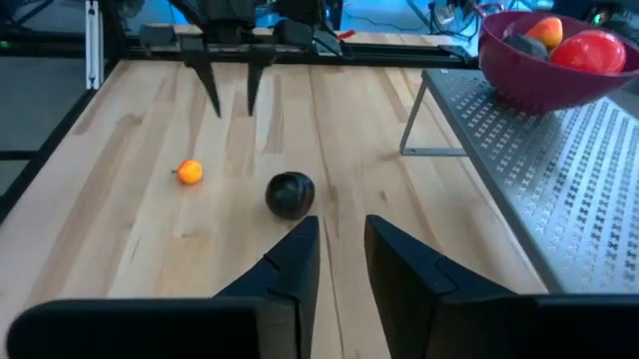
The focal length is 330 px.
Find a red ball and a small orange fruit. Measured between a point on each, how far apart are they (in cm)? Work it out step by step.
Red ball: at (589, 50), depth ≈ 28.7 cm
Small orange fruit: at (190, 172), depth ≈ 41.6 cm
Difference in the image plane ≈ 42.0 cm
Depth difference = 41.6 - 28.7 = 12.9 cm
Straight-line distance = √(difference in the image plane² + depth difference²) = √(42.0² + 12.9²) = 43.9 cm
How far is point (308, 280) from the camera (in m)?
0.071
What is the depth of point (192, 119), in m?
0.530
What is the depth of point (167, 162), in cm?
45.6
